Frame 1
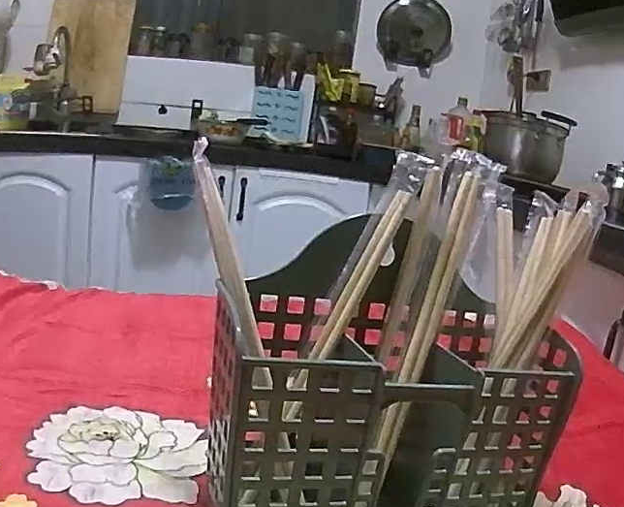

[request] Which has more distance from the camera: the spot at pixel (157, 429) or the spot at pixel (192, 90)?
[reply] the spot at pixel (192, 90)
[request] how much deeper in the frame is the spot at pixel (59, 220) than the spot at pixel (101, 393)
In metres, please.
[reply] 1.254 metres
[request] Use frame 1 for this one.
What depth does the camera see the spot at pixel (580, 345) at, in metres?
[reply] 0.653 metres
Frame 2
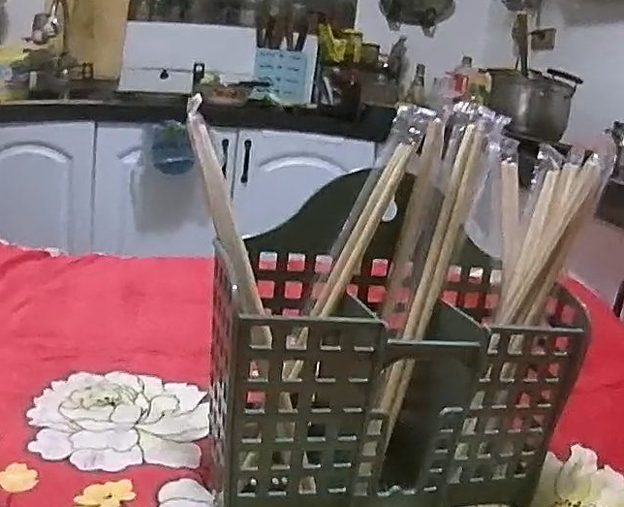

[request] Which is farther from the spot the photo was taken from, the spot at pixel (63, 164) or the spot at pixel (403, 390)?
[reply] the spot at pixel (63, 164)
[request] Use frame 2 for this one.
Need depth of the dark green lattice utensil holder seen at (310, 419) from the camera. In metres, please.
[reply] 0.244 metres
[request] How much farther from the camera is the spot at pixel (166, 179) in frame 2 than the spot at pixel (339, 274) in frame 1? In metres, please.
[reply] 1.383 metres
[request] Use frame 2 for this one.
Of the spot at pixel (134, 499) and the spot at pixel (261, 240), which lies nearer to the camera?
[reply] the spot at pixel (134, 499)
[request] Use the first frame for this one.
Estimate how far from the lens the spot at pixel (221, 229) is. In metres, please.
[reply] 0.292 metres
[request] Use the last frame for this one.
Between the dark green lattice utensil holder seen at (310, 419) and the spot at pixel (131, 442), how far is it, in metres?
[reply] 0.115 metres
